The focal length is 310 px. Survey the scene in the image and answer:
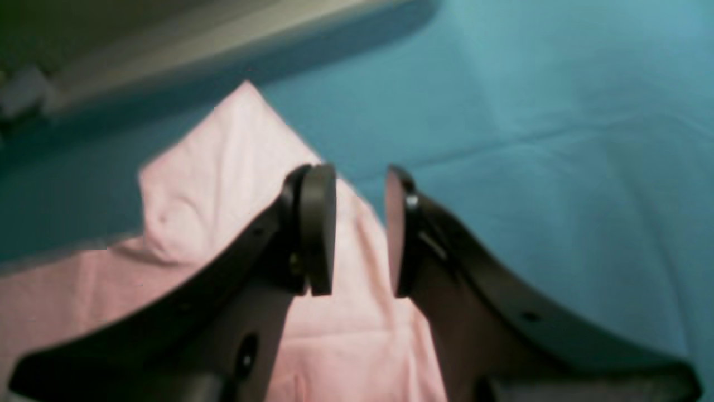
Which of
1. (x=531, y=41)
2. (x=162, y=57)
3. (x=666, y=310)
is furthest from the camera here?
(x=162, y=57)

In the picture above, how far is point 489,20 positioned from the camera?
32.4 cm

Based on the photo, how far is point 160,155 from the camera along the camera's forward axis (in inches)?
15.41

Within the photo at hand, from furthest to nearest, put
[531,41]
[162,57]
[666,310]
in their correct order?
[162,57] > [531,41] > [666,310]

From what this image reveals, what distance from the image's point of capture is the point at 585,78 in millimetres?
285

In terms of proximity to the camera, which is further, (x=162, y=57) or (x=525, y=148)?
(x=162, y=57)

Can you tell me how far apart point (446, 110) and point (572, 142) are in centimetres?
11.6

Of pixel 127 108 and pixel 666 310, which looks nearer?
pixel 666 310

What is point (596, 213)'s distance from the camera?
247 mm

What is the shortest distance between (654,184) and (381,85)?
0.854 feet

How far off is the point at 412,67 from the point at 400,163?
115 millimetres

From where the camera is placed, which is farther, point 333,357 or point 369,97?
point 369,97

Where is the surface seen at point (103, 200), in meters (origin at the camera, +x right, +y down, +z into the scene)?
(-0.315, -0.001, 0.376)

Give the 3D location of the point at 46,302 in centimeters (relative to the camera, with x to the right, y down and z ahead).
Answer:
(-34.6, 11.2, 33.4)

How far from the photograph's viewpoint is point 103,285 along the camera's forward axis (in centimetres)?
32.6

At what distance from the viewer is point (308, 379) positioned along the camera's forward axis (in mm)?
244

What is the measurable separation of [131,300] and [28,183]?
10.90 inches

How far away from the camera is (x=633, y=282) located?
0.225 metres

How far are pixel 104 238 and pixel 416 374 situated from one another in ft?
1.206

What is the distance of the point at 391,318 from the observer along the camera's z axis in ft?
0.818

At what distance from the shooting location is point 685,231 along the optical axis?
22.9 cm

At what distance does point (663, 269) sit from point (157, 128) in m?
0.553

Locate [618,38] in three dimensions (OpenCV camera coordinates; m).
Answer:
(0.249, -0.156, 0.289)
